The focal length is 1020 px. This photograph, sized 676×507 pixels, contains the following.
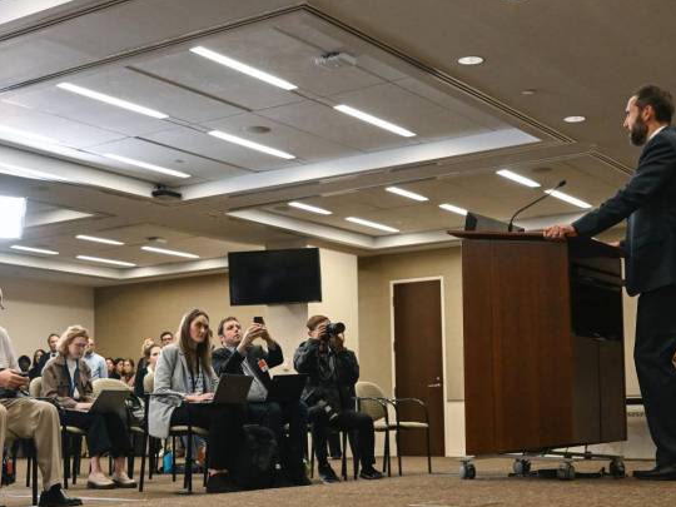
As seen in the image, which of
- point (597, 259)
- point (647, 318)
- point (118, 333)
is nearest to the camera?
point (647, 318)

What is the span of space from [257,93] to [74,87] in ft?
4.50

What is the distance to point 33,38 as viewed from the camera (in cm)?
631

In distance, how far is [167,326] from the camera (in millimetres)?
16792

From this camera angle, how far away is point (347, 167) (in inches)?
395

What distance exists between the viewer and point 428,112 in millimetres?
8496

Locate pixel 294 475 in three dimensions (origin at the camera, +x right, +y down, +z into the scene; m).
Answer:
(-0.29, 1.48, 6.72)

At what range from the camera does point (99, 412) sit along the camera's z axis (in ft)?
23.9

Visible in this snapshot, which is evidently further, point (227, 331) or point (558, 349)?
point (227, 331)

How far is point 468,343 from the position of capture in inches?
151

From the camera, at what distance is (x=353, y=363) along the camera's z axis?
301 inches

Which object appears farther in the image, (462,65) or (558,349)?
(462,65)

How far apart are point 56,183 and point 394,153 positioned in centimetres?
331

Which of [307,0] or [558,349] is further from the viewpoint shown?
[307,0]

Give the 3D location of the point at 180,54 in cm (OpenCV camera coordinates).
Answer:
(-107, -135, 694)

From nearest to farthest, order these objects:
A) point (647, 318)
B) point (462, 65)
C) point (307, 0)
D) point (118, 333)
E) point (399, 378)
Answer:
point (647, 318), point (307, 0), point (462, 65), point (399, 378), point (118, 333)

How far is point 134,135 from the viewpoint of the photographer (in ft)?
29.3

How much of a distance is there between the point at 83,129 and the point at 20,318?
8.75 m

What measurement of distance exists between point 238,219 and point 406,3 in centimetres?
603

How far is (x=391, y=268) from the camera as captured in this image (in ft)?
48.4

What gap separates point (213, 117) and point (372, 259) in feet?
22.2

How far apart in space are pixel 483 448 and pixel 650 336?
2.30 ft

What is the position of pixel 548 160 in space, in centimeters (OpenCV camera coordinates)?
(197, -86, 970)
